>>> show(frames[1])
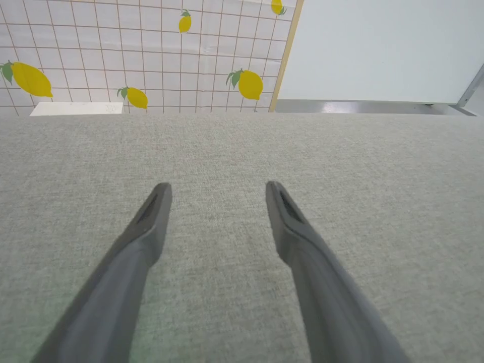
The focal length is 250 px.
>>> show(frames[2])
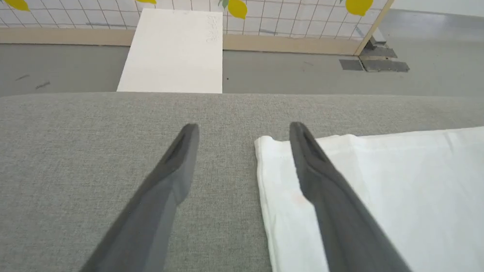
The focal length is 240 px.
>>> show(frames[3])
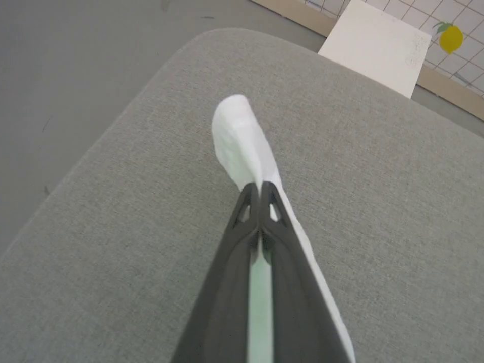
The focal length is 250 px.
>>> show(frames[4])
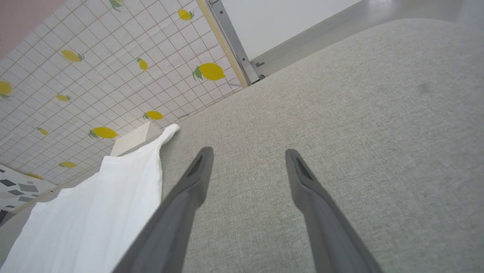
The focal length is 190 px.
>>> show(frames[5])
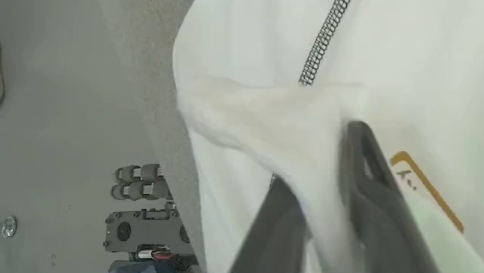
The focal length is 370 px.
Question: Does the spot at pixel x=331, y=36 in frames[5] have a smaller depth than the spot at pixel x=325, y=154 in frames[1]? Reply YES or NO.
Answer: YES

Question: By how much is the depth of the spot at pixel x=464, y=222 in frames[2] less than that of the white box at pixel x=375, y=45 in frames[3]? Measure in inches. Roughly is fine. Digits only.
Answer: 14

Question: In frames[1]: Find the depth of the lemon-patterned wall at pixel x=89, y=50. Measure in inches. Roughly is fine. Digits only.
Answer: 22

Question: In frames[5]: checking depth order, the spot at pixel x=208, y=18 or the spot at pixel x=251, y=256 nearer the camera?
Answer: spot at pixel x=251, y=256

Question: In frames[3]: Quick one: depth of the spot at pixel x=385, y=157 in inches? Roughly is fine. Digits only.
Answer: 9

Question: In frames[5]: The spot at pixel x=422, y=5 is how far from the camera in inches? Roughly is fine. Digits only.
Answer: 6

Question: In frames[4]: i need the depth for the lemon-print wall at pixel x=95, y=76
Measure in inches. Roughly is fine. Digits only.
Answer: 27

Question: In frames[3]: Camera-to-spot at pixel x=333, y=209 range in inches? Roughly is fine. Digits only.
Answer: 8

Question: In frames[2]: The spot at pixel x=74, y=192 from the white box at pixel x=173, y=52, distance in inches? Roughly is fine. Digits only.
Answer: 17

